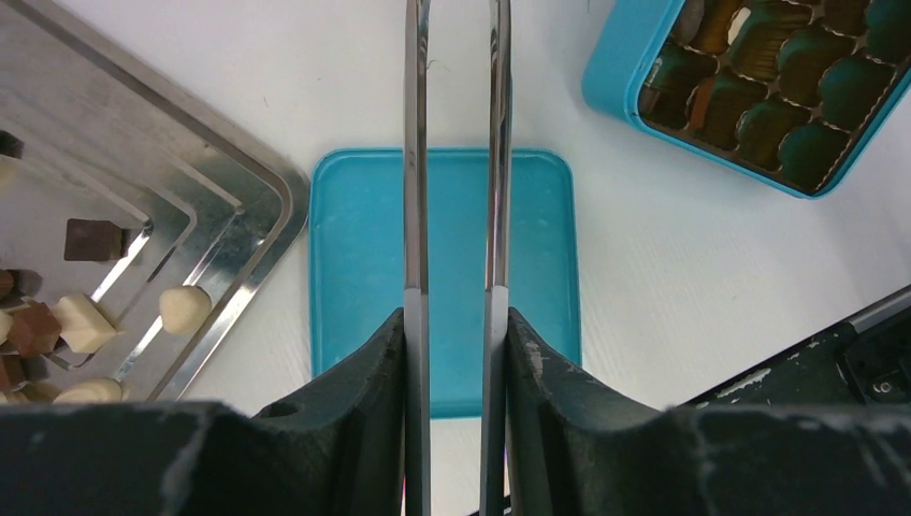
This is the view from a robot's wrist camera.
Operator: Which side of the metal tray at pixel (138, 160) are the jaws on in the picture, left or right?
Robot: right
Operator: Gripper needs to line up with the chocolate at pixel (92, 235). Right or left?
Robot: left
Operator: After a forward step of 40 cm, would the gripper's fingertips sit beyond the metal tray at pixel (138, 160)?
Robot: yep
